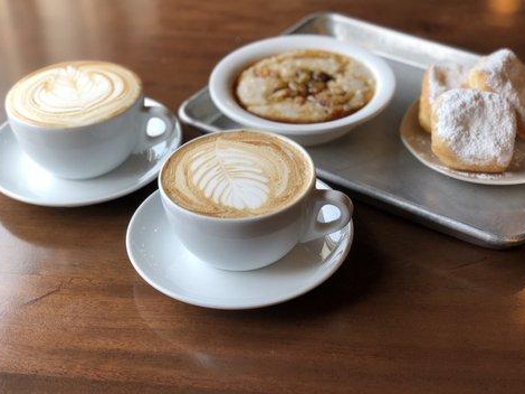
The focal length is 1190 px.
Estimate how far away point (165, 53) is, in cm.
112.8
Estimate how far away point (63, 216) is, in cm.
90.2
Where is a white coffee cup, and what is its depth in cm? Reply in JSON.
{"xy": [257, 230], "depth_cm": 78.8}
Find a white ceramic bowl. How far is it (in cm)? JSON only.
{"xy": [292, 44], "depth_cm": 105.2}
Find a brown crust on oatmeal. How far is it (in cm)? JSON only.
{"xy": [304, 86], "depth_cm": 98.9}
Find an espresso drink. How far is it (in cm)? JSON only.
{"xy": [237, 175], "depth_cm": 82.5}
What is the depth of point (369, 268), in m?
0.85
